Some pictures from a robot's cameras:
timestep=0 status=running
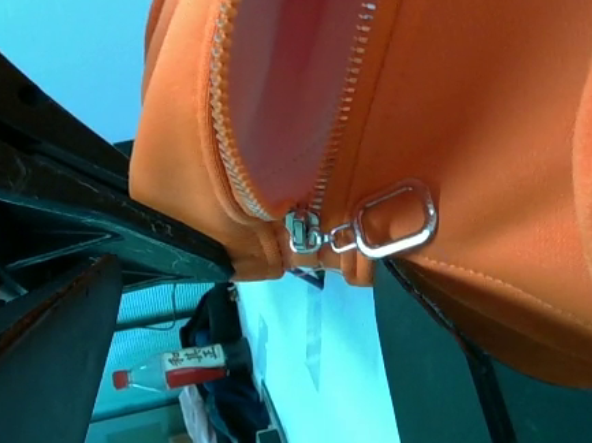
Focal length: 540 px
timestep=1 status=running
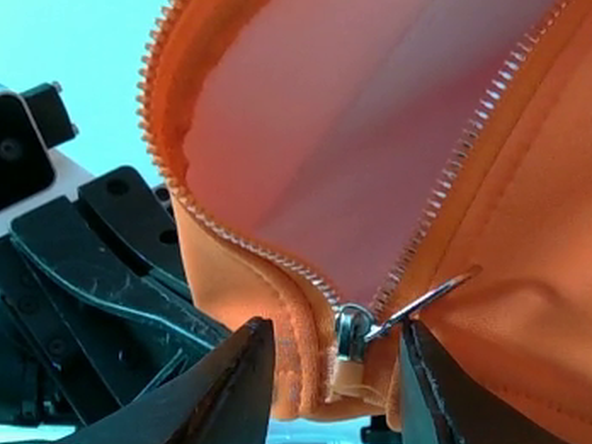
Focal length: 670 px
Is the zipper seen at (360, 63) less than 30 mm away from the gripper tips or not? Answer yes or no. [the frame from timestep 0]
no
